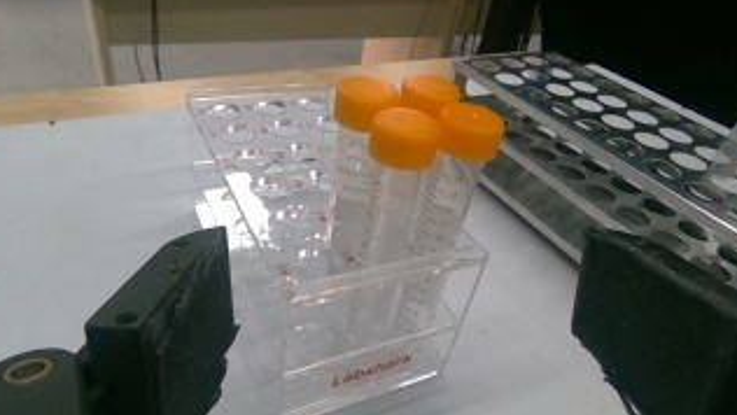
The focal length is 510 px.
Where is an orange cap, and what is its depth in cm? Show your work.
Location: (404, 129)
Edges: (371, 138), (437, 138)
Size in the image = 437 − 371 = 66 px
Real size ≈ 1.9 cm
Depth = focal length × real size / size in the image = 510 × 1.9 / 66 = 14.7 cm
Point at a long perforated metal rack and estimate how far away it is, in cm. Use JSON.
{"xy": [560, 176], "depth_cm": 29.7}
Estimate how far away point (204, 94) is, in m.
0.260
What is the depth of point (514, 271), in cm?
29.4
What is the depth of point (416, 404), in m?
0.217
